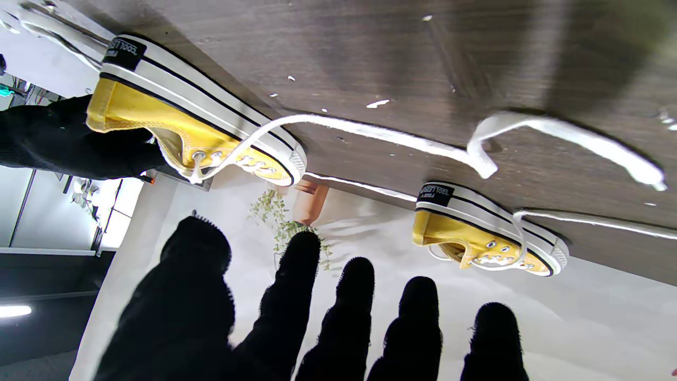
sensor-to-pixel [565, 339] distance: 15 inches
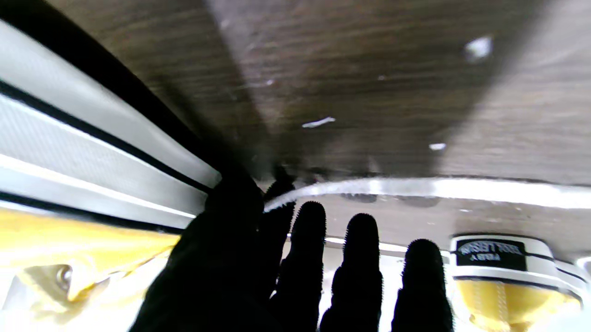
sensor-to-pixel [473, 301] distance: 7 inches
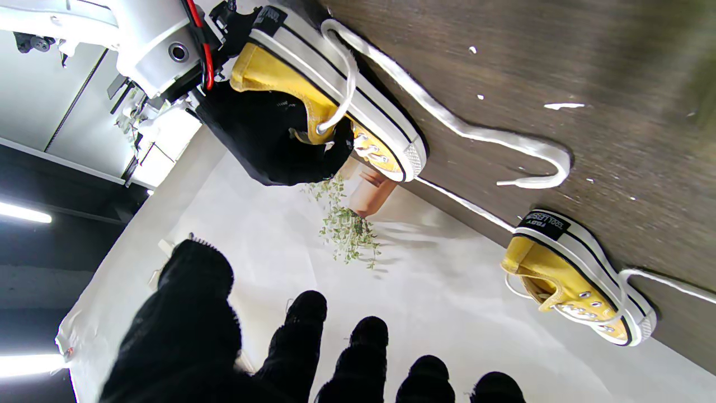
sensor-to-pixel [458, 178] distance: 14 inches
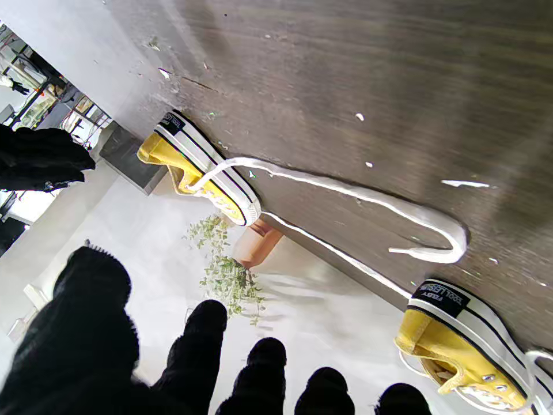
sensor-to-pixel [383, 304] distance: 20 inches
